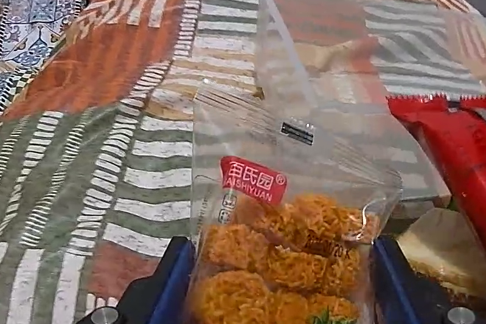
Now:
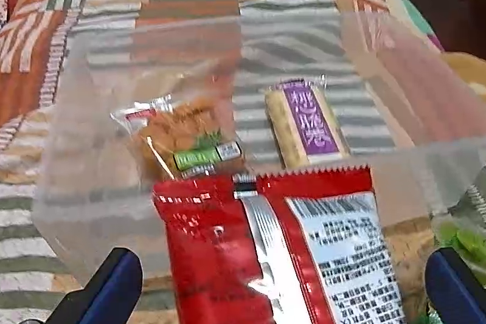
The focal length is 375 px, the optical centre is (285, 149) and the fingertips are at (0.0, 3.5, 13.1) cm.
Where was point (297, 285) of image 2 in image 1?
out of view
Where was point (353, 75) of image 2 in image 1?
[467, 73]
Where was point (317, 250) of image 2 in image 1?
out of view
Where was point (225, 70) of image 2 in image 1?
[364, 52]
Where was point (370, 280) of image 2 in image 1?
out of view
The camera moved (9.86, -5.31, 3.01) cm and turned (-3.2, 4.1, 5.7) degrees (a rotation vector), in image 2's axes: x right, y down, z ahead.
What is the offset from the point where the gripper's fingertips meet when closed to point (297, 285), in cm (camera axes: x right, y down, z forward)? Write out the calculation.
Match in image 1: out of view, so can't triangulate
Estimated depth ≈ 10.6 cm
Right of the camera ≈ 0.4 cm
Down from the camera ≈ 4.1 cm
Offset = (right, down, depth) - fingertips = (0.4, 4.1, 10.6) - (0.0, 3.5, 13.1) = (0.4, 0.6, -2.5) cm
Between the fingers? maybe
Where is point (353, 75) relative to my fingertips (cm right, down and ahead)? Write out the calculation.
Match in image 1: (467, 73)
Lens distortion: too large to triangulate
Estimated depth ≈ 35.5 cm
Right of the camera ≈ 6.6 cm
Down from the camera ≈ -7.1 cm
Offset = (right, down, depth) - fingertips = (6.6, -7.1, 35.5) - (0.0, 3.5, 13.1) = (6.6, -10.6, 22.4) cm
Between the fingers? no
